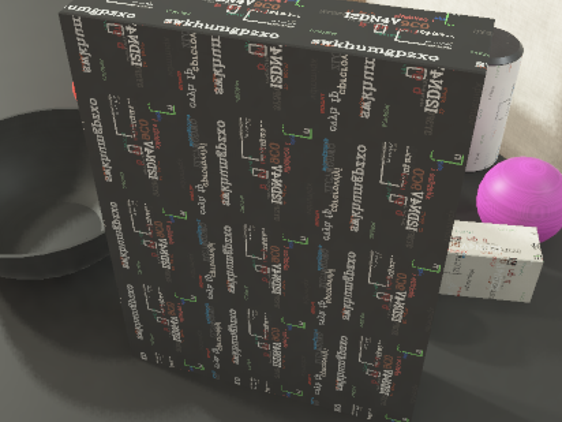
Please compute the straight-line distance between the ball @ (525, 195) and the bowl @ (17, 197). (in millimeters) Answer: 434 millimeters
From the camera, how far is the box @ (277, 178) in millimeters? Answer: 374 millimeters
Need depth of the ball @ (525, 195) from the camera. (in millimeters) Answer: 566 millimeters
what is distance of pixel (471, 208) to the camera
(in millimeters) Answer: 650 millimeters
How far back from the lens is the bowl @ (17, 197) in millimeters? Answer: 643 millimeters
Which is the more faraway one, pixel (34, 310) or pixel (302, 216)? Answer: pixel (34, 310)
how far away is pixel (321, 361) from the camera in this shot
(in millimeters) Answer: 463 millimeters
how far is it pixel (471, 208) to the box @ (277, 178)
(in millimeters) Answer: 325 millimeters
